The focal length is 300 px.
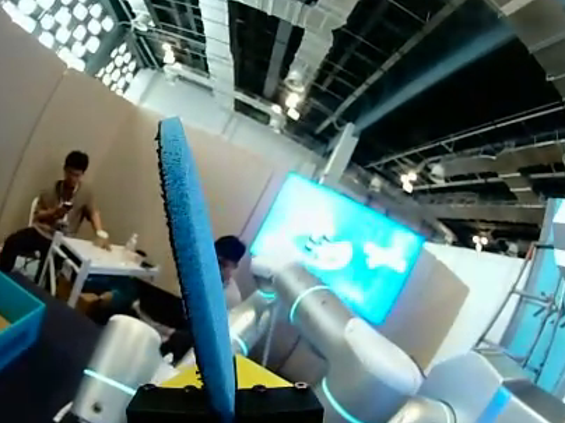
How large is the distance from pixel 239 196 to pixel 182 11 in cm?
499.0

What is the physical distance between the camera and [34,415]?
356mm

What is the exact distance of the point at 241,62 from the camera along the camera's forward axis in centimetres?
622.6

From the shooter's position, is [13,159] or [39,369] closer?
[39,369]

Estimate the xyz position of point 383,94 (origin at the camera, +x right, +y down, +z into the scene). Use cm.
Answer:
(202.5, -227.0, 519.5)

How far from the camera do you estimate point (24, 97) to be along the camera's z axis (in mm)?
1424

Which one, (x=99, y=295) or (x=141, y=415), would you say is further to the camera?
(x=99, y=295)

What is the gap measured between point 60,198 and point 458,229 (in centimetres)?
910.8

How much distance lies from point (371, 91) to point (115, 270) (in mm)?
5742

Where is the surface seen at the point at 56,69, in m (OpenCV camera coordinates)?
(-1.653, -1.191, 1.601)

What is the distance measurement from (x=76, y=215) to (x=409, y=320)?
9.718ft

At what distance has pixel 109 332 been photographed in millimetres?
371

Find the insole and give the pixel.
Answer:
[193,264]

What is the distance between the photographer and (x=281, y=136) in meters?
7.752

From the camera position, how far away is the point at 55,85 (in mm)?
1677

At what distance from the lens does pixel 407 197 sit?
806.6 centimetres

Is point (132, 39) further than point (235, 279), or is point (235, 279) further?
point (132, 39)

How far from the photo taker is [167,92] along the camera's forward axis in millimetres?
7083
